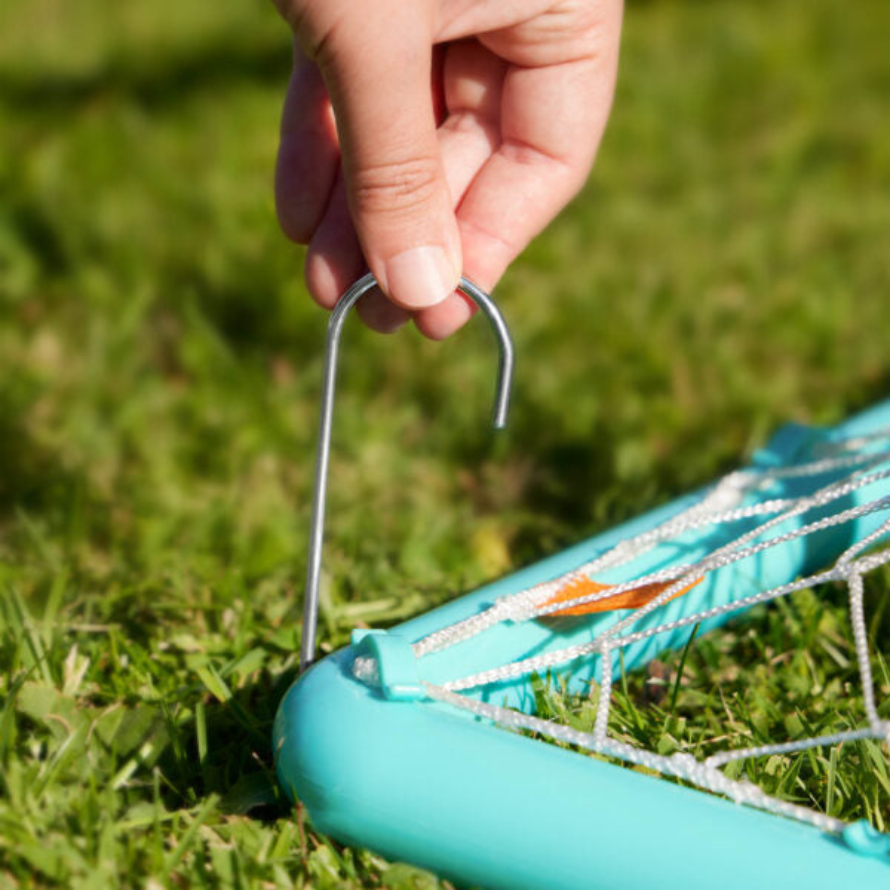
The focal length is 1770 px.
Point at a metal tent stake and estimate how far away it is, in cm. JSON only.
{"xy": [327, 436], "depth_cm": 40.3}
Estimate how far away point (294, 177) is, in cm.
45.4
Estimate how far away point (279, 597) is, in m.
0.478
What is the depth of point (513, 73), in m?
0.442
